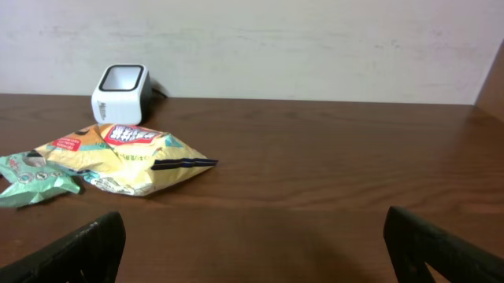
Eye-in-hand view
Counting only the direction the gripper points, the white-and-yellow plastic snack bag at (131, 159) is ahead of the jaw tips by 21.4 cm.
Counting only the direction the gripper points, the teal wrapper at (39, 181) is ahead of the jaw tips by 18.9 cm.
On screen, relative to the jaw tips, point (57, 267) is lower.
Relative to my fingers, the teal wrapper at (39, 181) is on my left.
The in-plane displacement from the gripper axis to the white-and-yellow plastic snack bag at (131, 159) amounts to 15.2 cm left and 8.7 cm down.
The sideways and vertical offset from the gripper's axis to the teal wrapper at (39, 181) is 26.0 cm left and 10.4 cm down.
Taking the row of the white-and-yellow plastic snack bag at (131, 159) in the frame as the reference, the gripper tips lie below it.
